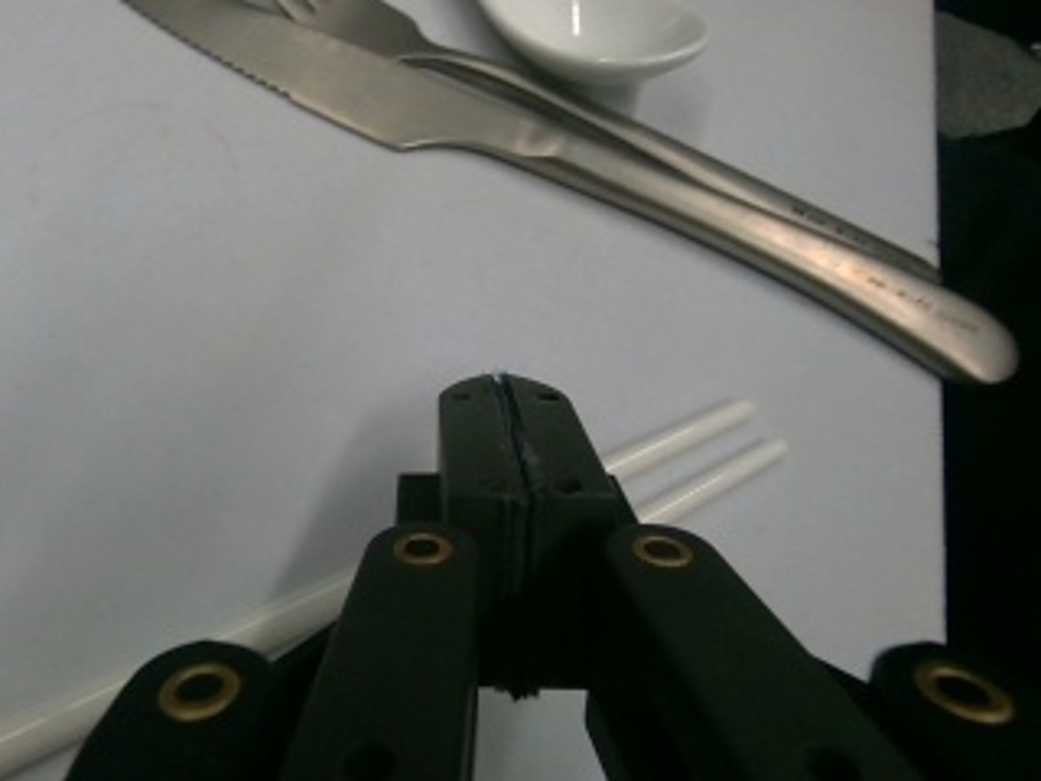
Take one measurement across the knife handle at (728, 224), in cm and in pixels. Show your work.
Actual span: about 10.9 cm
Endpoints: (556, 139), (1014, 366)
Span in the image = sqrt((1014 - 556)^2 + (366 - 139)^2) = 511 px
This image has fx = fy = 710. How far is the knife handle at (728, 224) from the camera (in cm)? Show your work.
Depth = focal length * actual span / span in the image = 710 * 10.9 / 511 = 15.1 cm
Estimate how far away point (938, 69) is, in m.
0.205
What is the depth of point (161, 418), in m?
0.122
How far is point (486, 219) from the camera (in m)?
0.152
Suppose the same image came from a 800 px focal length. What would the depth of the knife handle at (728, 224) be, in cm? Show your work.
Depth = focal length * actual span / span in the image = 800 * 10.9 / 511 = 17.1 cm
